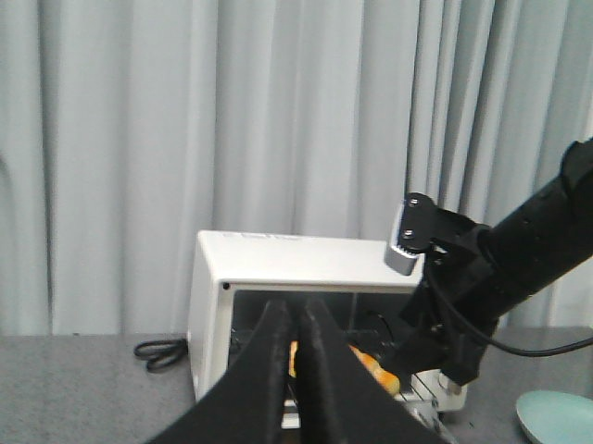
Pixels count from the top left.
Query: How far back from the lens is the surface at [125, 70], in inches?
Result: 27.1 inches
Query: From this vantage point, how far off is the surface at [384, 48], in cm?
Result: 81.3 centimetres
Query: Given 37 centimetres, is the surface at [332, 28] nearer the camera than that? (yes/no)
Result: no
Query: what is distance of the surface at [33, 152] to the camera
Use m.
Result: 0.661 metres
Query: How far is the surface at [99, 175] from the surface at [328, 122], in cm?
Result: 38.3 centimetres
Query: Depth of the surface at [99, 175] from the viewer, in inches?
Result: 27.5 inches
